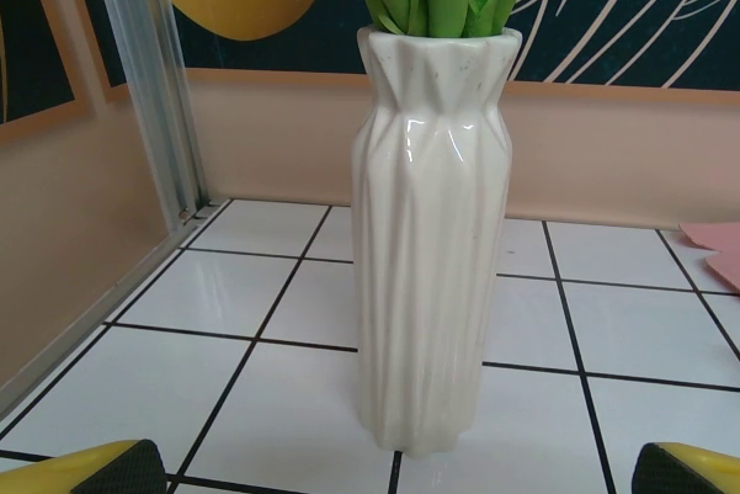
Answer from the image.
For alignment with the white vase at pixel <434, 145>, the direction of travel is right.
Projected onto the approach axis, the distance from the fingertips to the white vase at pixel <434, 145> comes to 8.6 cm.
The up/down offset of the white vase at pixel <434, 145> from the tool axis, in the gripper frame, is 4.4 cm up.
